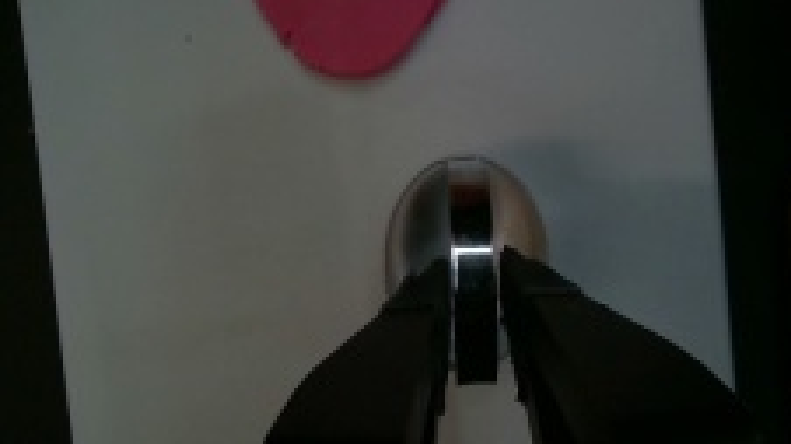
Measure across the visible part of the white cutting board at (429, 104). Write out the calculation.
True span ≈ 26.6 cm
Edges: (40, 153), (704, 71)
Span in the image = √((704 - 40)² + (153 - 71)²) = 669 px
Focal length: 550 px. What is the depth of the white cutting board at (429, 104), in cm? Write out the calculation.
Distance = focal length × true span / span in the image = 550 × 26.6 / 669 = 21.9 cm
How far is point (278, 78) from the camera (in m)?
0.215
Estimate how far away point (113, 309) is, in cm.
22.2
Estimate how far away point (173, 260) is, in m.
0.220
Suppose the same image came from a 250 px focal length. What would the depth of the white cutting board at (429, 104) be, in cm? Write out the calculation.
Distance = focal length × true span / span in the image = 250 × 26.6 / 669 = 9.9 cm
